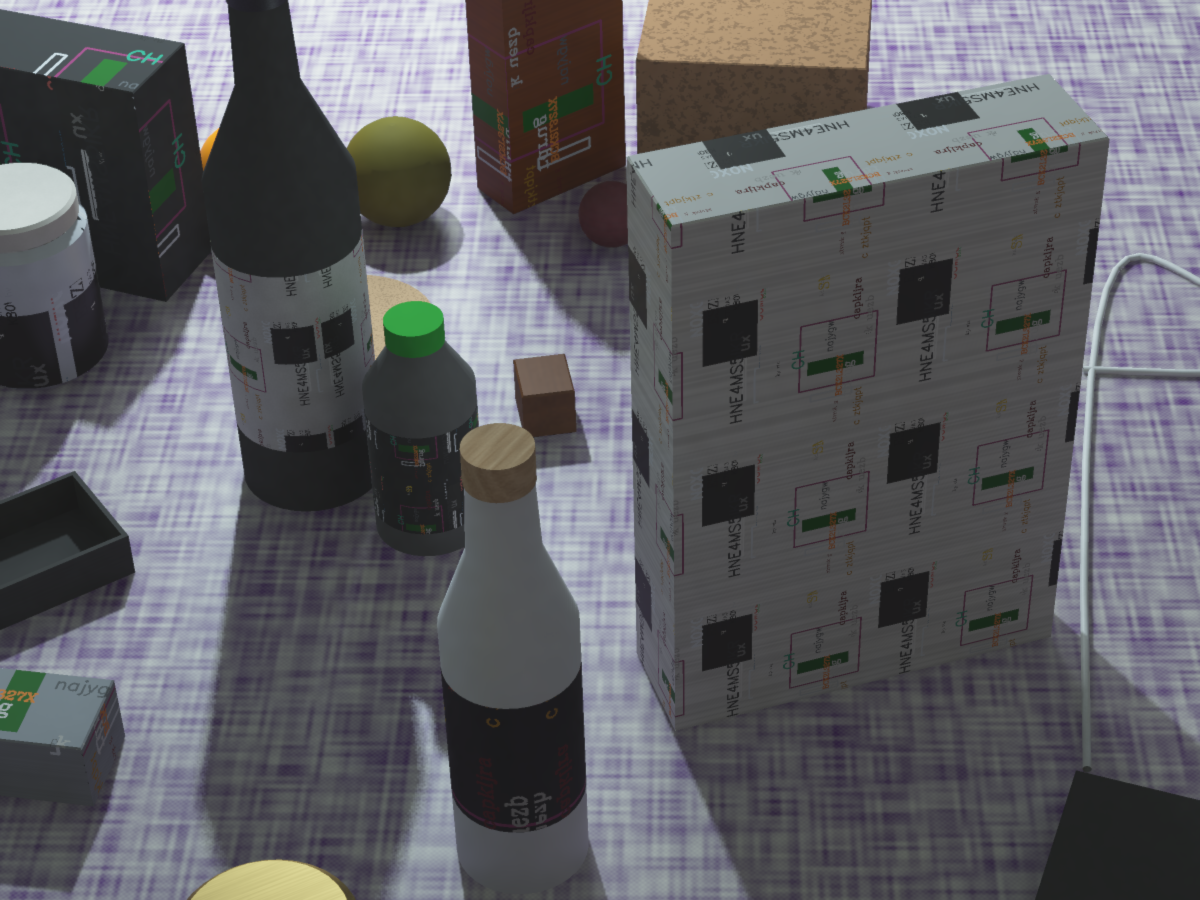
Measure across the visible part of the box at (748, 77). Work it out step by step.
Physical size ~ 13.9 cm
Edge pixels: (636, 77), (868, 77)
Apparent size = 868 - 636 = 232 px
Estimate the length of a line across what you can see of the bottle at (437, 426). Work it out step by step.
Physical size ~ 5.6 cm
Edge pixels: (366, 432), (478, 424)
Apparent size = sqrt((478 - 366)**2 + (432 - 424)**2) = 112 px
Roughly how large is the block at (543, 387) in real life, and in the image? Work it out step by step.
Physical size ~ 4.4 cm
Edge pixels: (540, 356), (549, 434)
Apparent size = sqrt((549 - 540)**2 + (434 - 356)**2) = 79 px
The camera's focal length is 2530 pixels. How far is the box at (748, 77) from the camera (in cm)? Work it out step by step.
Depth = focal length * physical size / apparent size = 2530 * 13.9 / 232 = 151.6 cm
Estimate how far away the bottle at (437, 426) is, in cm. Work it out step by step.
Depth = focal length * physical size / apparent size = 2530 * 5.6 / 112 = 126.5 cm
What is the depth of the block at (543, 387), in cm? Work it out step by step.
Depth = focal length * physical size / apparent size = 2530 * 4.4 / 79 = 140.9 cm
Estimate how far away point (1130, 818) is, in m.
1.117
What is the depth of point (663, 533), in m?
1.143
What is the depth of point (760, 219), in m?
1.035
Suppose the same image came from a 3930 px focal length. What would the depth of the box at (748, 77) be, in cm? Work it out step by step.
Depth = focal length * physical size / apparent size = 3930 * 13.9 / 232 = 235.5 cm
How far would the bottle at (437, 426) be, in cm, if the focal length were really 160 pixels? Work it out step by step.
Depth = focal length * physical size / apparent size = 160 * 5.6 / 112 = 8.0 cm
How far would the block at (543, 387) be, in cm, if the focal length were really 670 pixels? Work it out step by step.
Depth = focal length * physical size / apparent size = 670 * 4.4 / 79 = 37.3 cm
